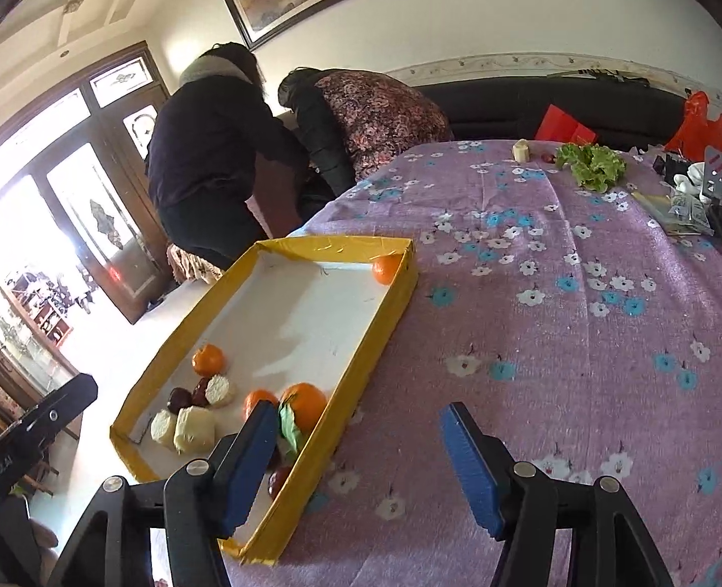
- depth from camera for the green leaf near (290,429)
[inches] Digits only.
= 7.6
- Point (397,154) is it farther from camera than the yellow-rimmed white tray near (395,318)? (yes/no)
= yes
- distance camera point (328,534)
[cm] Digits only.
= 15.6
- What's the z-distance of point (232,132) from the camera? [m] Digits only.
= 0.860
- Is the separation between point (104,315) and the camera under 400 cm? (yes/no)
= yes
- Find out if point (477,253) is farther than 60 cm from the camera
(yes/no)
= no
